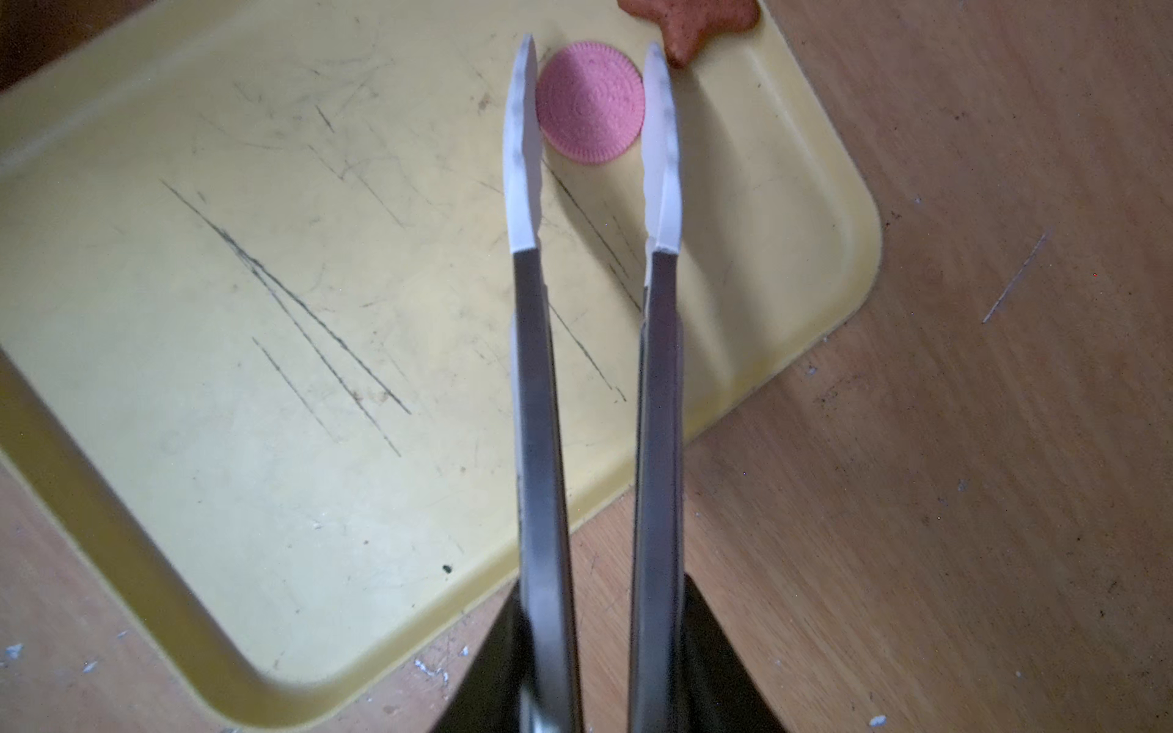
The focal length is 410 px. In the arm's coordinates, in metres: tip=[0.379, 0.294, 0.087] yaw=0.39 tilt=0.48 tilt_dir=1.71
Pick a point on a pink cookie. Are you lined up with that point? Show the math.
Pink cookie: at (588, 82)
Spot straight below the gripper: (596, 596)
Gap right in the picture: about 0.004 m
Gap up in the picture: about 0.152 m
Picture right, in the arm's axes = (cos(yaw), sin(yaw)) = (cos(0.39), sin(0.39)) = (0.925, 0.380)
Picture up, in the arm's axes = (-sin(yaw), cos(yaw)) = (-0.380, 0.925)
Move = gap right * picture right + gap up * picture up = 0.004 * (0.925, 0.380) + 0.152 * (-0.380, 0.925) = (-0.054, 0.142) m
Target = tip + move = (0.379, 0.294) + (-0.054, 0.142) = (0.325, 0.436) m
Distance to move = sqrt((-0.054)^2 + 0.142^2) = 0.152 m
Lined up (within 0.02 m)? 0.152 >= 0.02, so no
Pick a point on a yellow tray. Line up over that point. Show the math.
Yellow tray: at (258, 286)
Spot straight below the gripper: (596, 596)
Gap right in the picture: about -0.117 m
Gap up in the picture: about 0.075 m
Picture right, in the arm's axes = (cos(yaw), sin(yaw)) = (cos(0.39), sin(0.39)) = (0.925, 0.380)
Picture up, in the arm's axes = (-sin(yaw), cos(yaw)) = (-0.380, 0.925)
Move = gap right * picture right + gap up * picture up = -0.117 * (0.925, 0.380) + 0.075 * (-0.380, 0.925) = (-0.137, 0.025) m
Target = tip + move = (0.379, 0.294) + (-0.137, 0.025) = (0.242, 0.319) m
Distance to move = sqrt((-0.137)^2 + 0.025^2) = 0.139 m
Already lined up (within 0.02 m)? 0.139 >= 0.02, so no
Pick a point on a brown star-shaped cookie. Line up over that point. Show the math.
Brown star-shaped cookie: at (678, 24)
Spot straight below the gripper: (596, 596)
Gap right in the picture: about 0.036 m
Gap up in the picture: about 0.170 m
Picture right, in the arm's axes = (cos(yaw), sin(yaw)) = (cos(0.39), sin(0.39)) = (0.925, 0.380)
Picture up, in the arm's axes = (-sin(yaw), cos(yaw)) = (-0.380, 0.925)
Move = gap right * picture right + gap up * picture up = 0.036 * (0.925, 0.380) + 0.170 * (-0.380, 0.925) = (-0.031, 0.171) m
Target = tip + move = (0.379, 0.294) + (-0.031, 0.171) = (0.348, 0.465) m
Distance to move = sqrt((-0.031)^2 + 0.171^2) = 0.174 m
Already lined up (within 0.02 m)? 0.174 >= 0.02, so no
